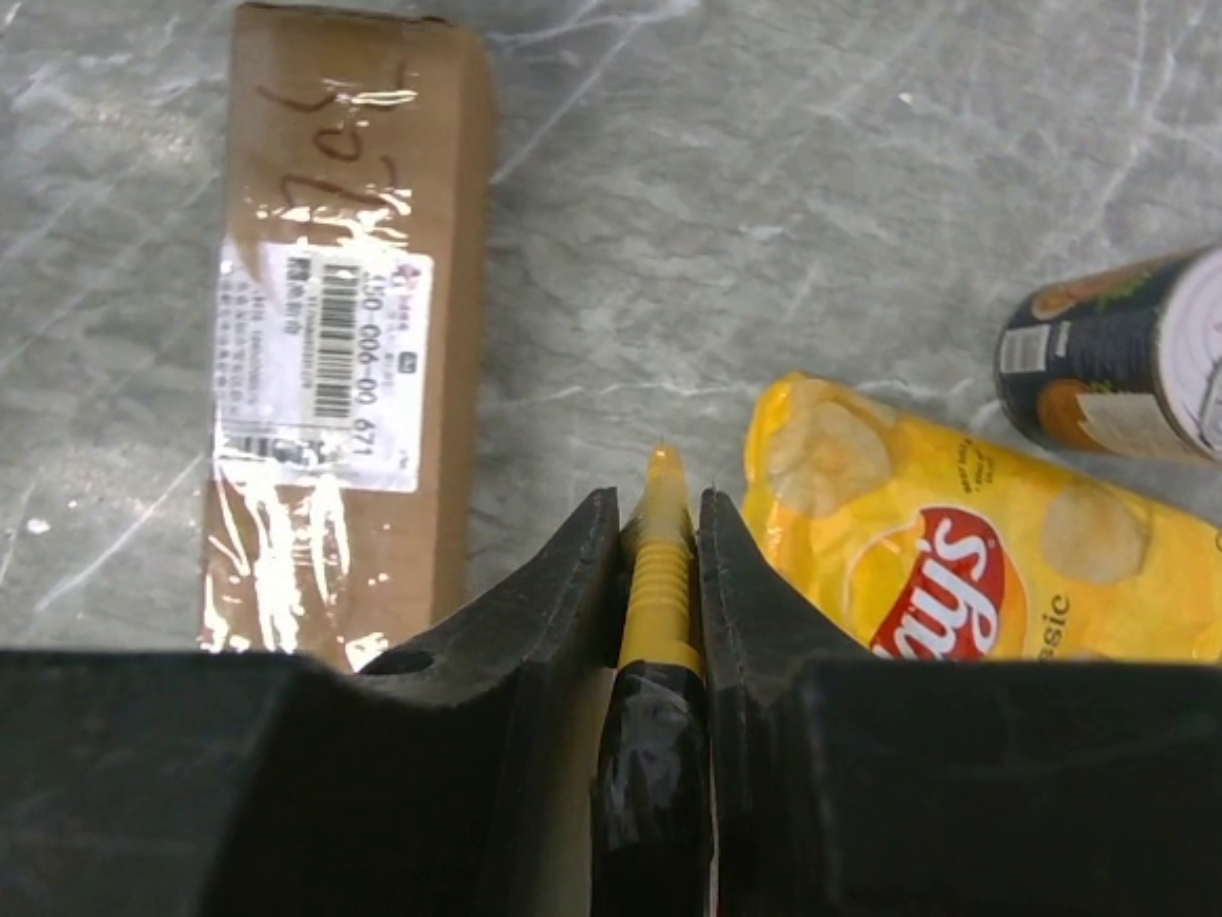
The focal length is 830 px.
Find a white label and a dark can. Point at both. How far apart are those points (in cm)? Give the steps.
White label: at (323, 338), depth ≈ 25.9 cm
Dark can: at (1204, 355), depth ≈ 25.2 cm
Offset in the image plane ≈ 27.3 cm
Depth offset = 25.9 - 25.2 = 0.7 cm
Total distance = √(offset in the image plane² + depth offset²) = √(27.3² + 0.7²) = 27.3 cm
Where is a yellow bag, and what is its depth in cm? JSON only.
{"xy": [936, 540], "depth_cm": 31.0}
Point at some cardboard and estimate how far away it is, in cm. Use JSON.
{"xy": [361, 116], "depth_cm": 25.9}
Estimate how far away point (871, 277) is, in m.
0.350
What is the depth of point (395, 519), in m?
0.262
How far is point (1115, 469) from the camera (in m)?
0.362
